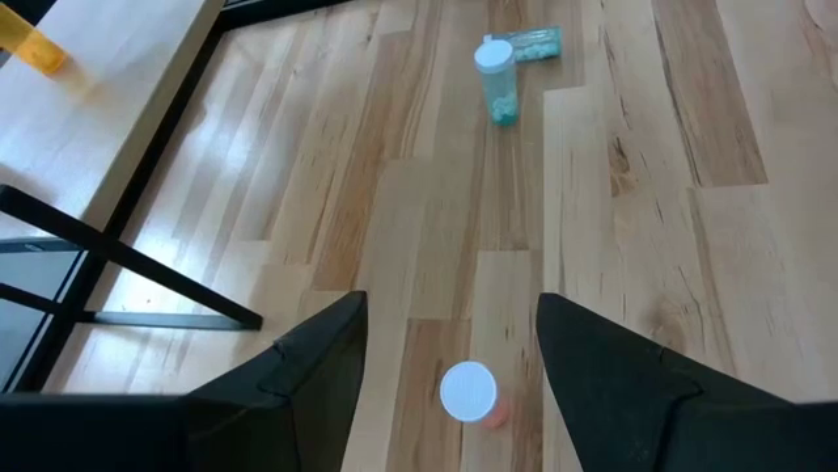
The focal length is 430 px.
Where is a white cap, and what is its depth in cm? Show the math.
Location: (468, 392)
Opposite edges: (468, 361), (468, 421)
Apparent span = 421 - 361 = 60 px
Real span ~ 2.6 cm
Depth = focal length * real span / apparent span = 430 * 2.6 / 60 = 18.6 cm
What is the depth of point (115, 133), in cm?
23.0
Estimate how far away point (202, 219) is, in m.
0.398
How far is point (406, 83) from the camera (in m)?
0.401
